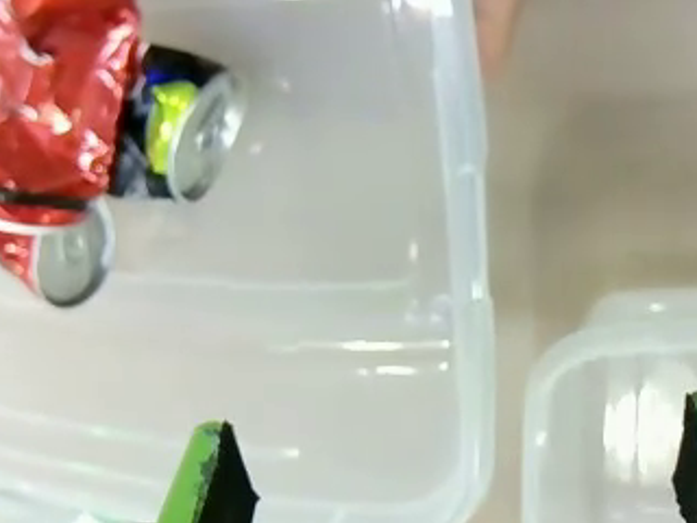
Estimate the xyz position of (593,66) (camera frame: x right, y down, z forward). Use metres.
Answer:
(0.114, -0.092, 0.352)

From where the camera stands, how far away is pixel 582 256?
385mm

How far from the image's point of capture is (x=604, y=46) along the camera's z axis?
347 mm

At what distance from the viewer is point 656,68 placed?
0.34 meters

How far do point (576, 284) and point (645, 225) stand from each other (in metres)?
0.05

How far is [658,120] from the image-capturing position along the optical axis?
35.0 cm

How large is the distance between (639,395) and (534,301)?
78mm

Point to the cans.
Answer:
(57, 75)

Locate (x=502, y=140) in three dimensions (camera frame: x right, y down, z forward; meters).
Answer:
(0.074, -0.059, 0.378)

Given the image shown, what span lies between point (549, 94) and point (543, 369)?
0.449ft

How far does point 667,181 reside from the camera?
0.36 metres

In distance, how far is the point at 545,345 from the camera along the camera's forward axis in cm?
40.7

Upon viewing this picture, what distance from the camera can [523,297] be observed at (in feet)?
1.32

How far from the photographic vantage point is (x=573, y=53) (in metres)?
0.35
